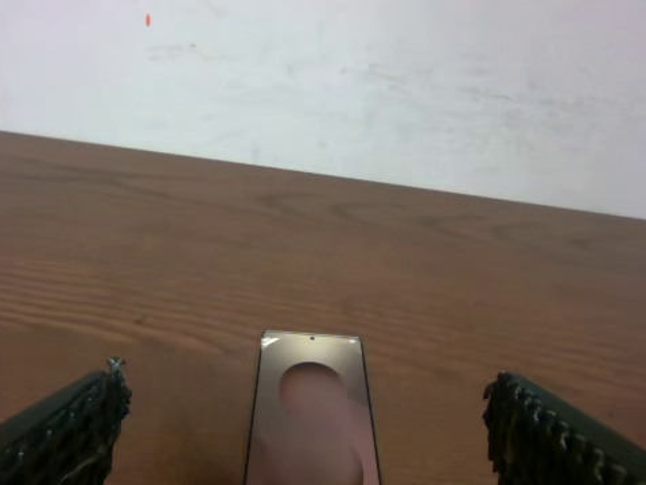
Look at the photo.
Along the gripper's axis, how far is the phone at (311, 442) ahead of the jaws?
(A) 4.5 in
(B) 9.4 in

A

